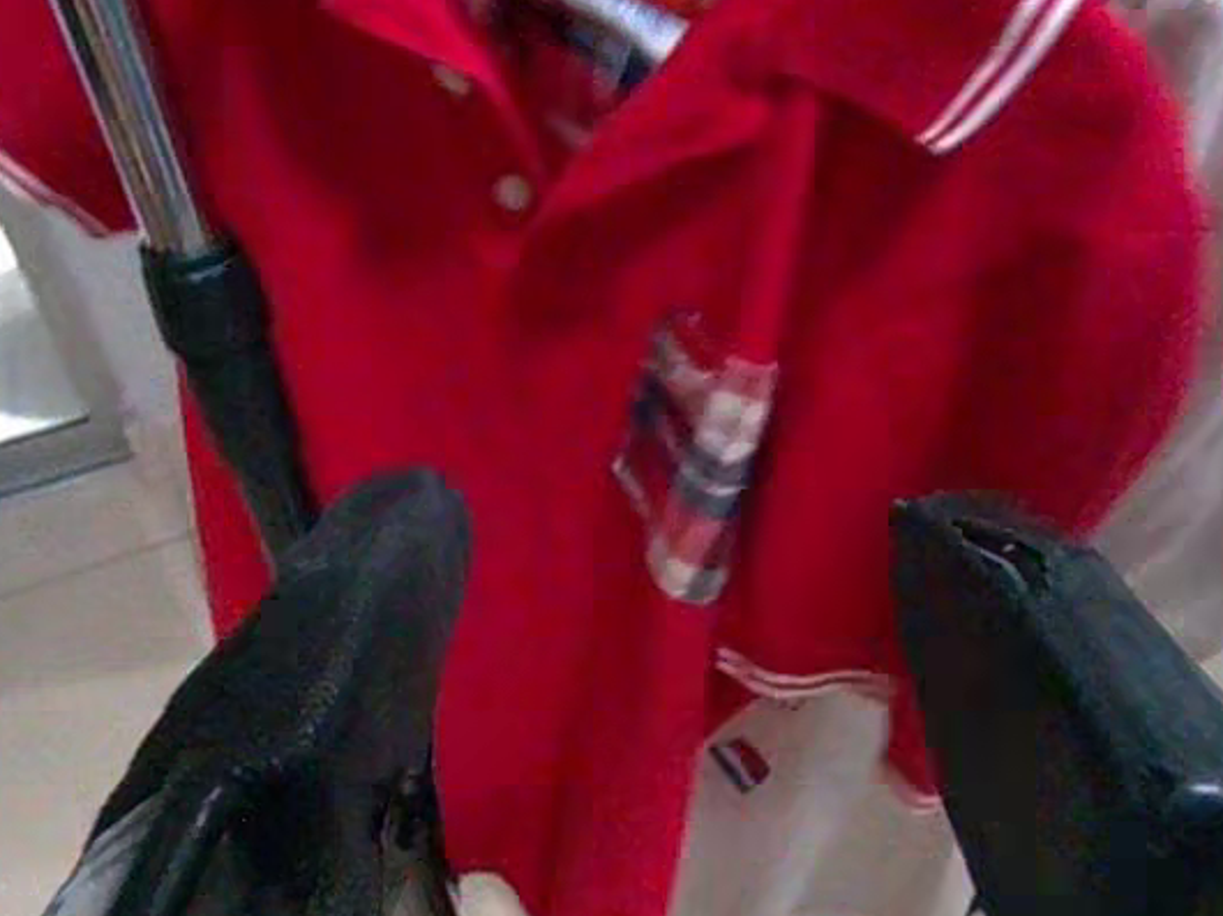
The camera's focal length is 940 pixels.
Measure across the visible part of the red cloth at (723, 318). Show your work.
Real span ≈ 25.5 cm
Opposite edges: (310, 474), (1180, 146)
Span in the image = √((1180 − 310)² + (474 − 146)²) = 930 px
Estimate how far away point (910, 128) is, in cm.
19.5
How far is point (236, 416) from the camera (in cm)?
27.2
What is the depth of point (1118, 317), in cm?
20.4
